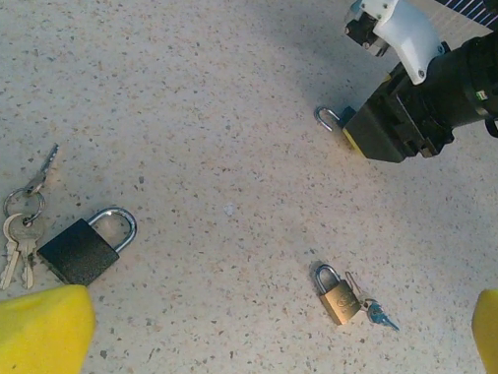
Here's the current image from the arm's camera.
In this gripper-camera shot, is the small key at pixel (28, 233) positioned more than 8 centimeters from the fingertips, measured point to point? Yes
In the camera image, which side of the gripper is the padlock at pixel (78, 255) on: left or right? left
Does a forward translation of 4.4 centimeters carry the gripper's fingertips past the point level with the padlock at pixel (78, 255)? No
